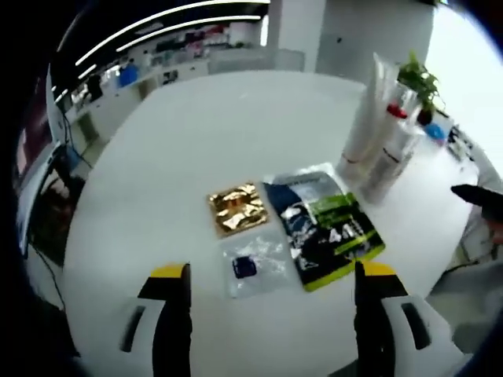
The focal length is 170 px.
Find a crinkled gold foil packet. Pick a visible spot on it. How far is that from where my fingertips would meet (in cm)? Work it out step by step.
Where the fingertips would meet: pixel (264, 257), depth ~ 12.4 cm
Crinkled gold foil packet: pixel (238, 210), depth ~ 19.9 cm
Forward = object depth - fingertip depth = 19.9 - 12.4 = 7.5 cm
Right of the fingertips ~ -3.2 cm
Down from the fingertips ~ -3.0 cm
Straight-line distance = sqrt(forward**2 + right**2 + down**2) = sqrt(7.5**2 + (-3.2)**2 + (-3.0)**2) = 8.7 cm
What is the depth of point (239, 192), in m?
0.22
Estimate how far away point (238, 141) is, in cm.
28.8
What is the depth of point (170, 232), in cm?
17.4
